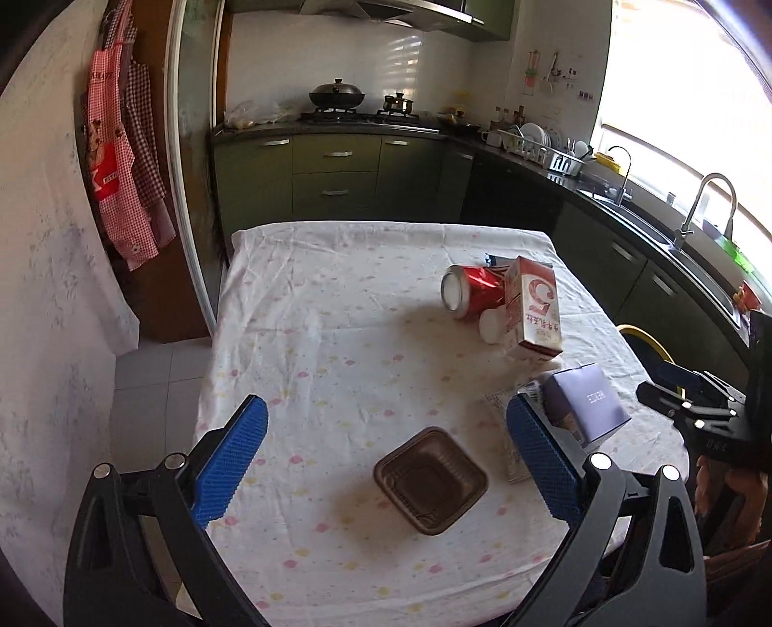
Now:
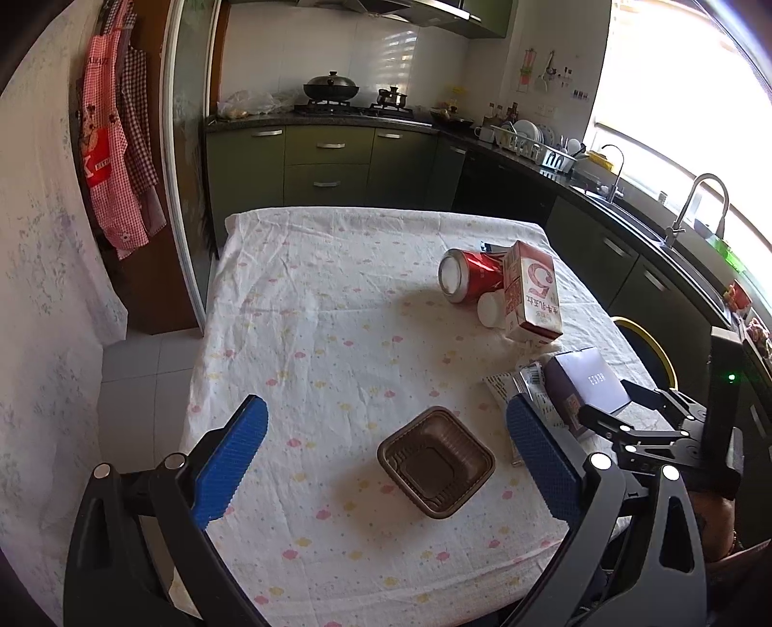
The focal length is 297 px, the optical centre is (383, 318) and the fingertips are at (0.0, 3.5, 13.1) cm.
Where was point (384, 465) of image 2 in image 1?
[379, 484]
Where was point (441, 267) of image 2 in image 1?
[443, 283]
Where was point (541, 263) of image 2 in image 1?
[542, 279]
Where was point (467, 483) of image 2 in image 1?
[461, 501]
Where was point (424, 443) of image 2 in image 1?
[420, 462]
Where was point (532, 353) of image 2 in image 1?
[532, 370]
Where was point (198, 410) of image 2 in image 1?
[206, 428]
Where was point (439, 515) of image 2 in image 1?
[431, 532]
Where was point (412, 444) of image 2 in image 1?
[408, 463]
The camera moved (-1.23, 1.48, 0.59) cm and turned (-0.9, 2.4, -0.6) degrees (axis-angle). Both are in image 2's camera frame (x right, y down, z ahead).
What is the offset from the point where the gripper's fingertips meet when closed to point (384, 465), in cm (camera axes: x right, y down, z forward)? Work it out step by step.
Match in image 1: (379, 484)
Lens distortion: large, but it mostly cancels out here
Without the rotation = (379, 484) rotated by (0.9, -2.4, 0.6) degrees = (365, 478)
Shift in x = 365 − 384 = -19 px
Pixels from centre = 365 − 383 = -18 px
Depth = (focal length × move right − pixels from centre × move ahead) ÷ shift = (297 × (-1.23) − (-18) × 0.59) ÷ (-19) = (-365.31 − (-10.62)) ÷ (-19) = -354.69 ÷ (-19) = 18.7 cm
Right of the camera ≈ 0.1 cm
Down from the camera ≈ 10.2 cm
From the fingertips = (right, down, depth) − fingertips = (0.1, 10.2, 18.7) − (0.0, 3.5, 13.1) = (0.1, 6.7, 5.6) cm
Would closing now pinch that exact spot? no
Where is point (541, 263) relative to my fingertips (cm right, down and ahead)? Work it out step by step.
Match in image 1: (542, 279)
Lens distortion: too large to triangulate
Estimated depth ≈ 29.6 cm
Right of the camera ≈ 17.7 cm
Down from the camera ≈ -6.1 cm
From the fingertips = (right, down, depth) − fingertips = (17.7, -6.1, 29.6) − (0.0, 3.5, 13.1) = (17.7, -9.6, 16.5) cm
Would closing now pinch that exact spot? no
